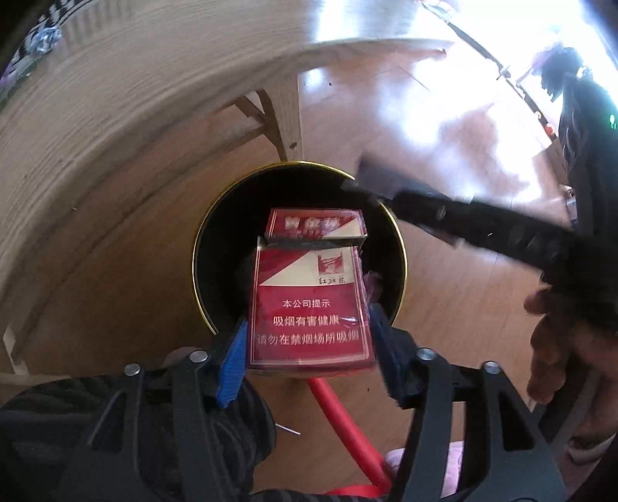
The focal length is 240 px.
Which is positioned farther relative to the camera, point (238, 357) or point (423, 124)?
point (423, 124)

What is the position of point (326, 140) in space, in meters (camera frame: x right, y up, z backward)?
(0.047, 0.316, -0.627)

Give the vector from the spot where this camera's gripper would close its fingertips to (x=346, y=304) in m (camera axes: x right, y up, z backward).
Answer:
(0.017, 0.010, 0.025)

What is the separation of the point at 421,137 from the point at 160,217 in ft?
2.875

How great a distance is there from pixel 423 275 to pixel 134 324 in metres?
0.734

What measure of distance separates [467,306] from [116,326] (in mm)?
958

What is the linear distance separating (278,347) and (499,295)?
90.1 centimetres

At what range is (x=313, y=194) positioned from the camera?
1.003ft

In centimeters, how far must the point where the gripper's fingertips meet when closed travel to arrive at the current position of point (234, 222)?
20.1

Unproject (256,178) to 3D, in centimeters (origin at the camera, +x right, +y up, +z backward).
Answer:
(-6.3, 8.5, -26.5)

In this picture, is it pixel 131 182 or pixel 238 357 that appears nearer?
pixel 238 357

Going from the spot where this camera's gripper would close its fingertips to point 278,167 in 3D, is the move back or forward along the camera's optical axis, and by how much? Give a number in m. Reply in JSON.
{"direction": "forward", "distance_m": 0.132}

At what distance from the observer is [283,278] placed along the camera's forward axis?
0.365ft

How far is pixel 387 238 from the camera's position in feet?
0.947

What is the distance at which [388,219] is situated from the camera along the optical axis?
28.1 cm

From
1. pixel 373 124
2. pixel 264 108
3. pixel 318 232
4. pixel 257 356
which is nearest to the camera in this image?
pixel 257 356

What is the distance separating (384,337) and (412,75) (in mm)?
1285

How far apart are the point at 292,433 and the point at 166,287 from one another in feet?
1.488

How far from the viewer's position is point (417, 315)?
1.831 ft

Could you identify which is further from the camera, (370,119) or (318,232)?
(370,119)

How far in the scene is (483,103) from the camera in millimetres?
1035

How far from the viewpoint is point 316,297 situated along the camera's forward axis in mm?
107

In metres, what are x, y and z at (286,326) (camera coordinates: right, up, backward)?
(-0.010, -0.033, -0.099)

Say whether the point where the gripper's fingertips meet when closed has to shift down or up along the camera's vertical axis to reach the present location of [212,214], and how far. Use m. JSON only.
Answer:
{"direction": "up", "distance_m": 0.076}

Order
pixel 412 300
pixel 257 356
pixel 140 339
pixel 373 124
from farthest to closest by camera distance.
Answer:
1. pixel 373 124
2. pixel 412 300
3. pixel 140 339
4. pixel 257 356

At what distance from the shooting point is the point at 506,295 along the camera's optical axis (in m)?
0.659

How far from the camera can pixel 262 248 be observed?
0.395 feet
